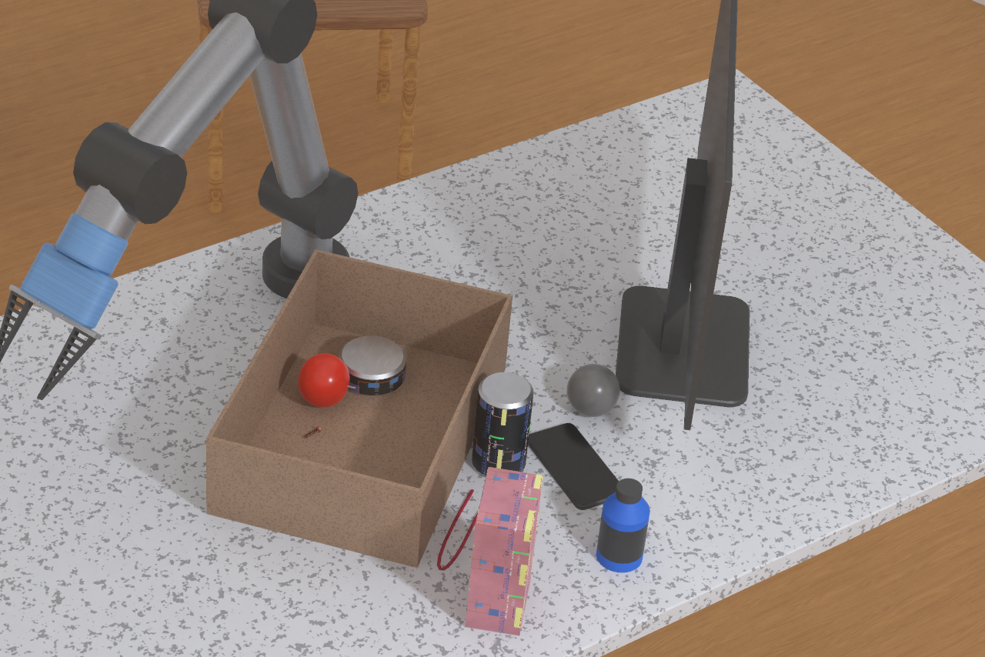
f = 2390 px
| depth of the box at x=503, y=551 | 2.61 meters |
| depth of the ball at x=593, y=390 | 2.95 meters |
| measured distance pixel x=315, y=261 to the monitor at x=696, y=264 | 0.48 meters |
| lens-to-can at x=502, y=422 distance | 2.83 meters |
